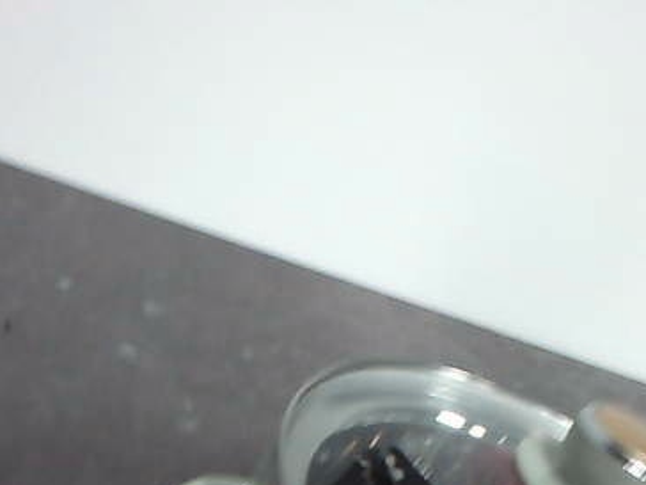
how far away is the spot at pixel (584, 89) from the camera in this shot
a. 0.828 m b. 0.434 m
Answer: a.
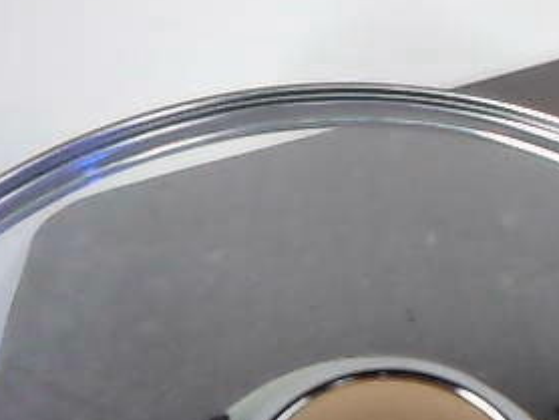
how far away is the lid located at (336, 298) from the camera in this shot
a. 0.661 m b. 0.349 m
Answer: a.
